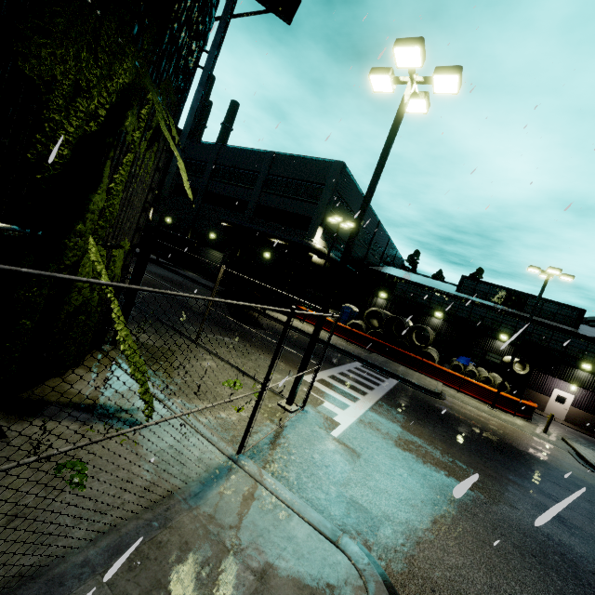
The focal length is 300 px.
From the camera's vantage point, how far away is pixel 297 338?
2003 cm

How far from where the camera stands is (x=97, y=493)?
3879 millimetres

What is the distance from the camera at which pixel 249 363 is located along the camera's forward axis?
11.4m

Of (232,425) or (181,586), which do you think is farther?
(232,425)

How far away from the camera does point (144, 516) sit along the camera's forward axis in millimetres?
3809

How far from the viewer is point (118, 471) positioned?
14.2 ft

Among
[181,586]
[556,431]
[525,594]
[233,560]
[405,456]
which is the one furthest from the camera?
[556,431]

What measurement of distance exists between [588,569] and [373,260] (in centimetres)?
4096

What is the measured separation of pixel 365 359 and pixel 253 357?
10.4 m

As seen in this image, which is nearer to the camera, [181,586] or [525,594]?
[181,586]

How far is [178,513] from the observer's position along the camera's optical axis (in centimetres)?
402

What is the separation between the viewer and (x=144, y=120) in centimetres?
559

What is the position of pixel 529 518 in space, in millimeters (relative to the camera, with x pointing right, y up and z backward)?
(6186, -5888, -7934)

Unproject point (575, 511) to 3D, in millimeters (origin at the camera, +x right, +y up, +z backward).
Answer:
(8811, -6781, -9414)

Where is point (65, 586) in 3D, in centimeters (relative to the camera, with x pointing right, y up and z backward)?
(-222, -277, -285)

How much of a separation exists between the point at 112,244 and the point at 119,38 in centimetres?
352

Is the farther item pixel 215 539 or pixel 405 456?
pixel 405 456

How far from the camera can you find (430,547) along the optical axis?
18.2 ft

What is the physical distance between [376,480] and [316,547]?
3.23m

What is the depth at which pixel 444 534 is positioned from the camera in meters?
6.05

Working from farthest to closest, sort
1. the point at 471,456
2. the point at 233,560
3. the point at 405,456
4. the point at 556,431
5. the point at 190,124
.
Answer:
the point at 556,431
the point at 471,456
the point at 405,456
the point at 190,124
the point at 233,560

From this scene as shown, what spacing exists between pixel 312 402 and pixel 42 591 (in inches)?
312

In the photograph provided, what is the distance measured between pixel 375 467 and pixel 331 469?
166 cm
